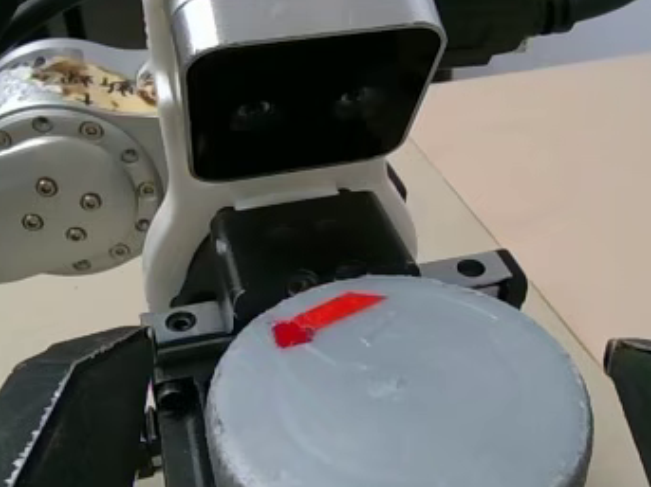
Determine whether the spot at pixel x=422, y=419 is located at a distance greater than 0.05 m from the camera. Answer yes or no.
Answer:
yes
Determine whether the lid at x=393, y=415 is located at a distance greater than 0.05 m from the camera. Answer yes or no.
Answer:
yes
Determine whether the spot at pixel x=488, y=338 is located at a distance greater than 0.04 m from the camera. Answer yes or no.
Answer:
yes
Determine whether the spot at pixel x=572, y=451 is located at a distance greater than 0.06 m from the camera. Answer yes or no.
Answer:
yes
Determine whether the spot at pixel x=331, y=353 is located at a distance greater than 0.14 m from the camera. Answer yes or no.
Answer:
no
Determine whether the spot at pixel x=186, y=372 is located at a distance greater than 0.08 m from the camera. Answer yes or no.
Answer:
yes
